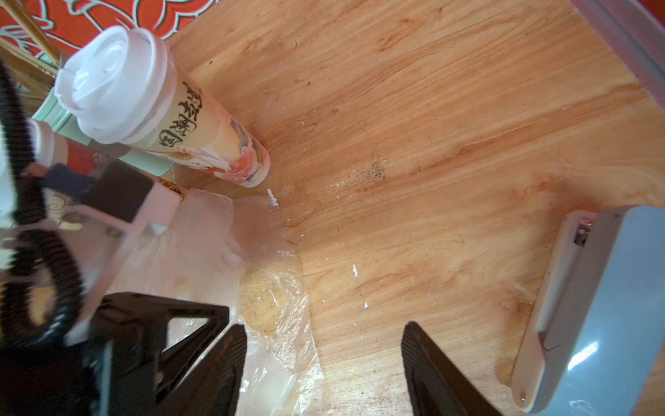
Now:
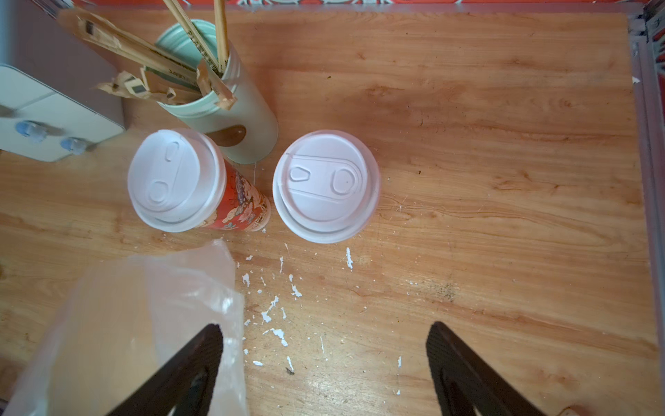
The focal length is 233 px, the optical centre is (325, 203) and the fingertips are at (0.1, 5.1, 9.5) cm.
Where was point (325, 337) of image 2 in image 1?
[274, 288]
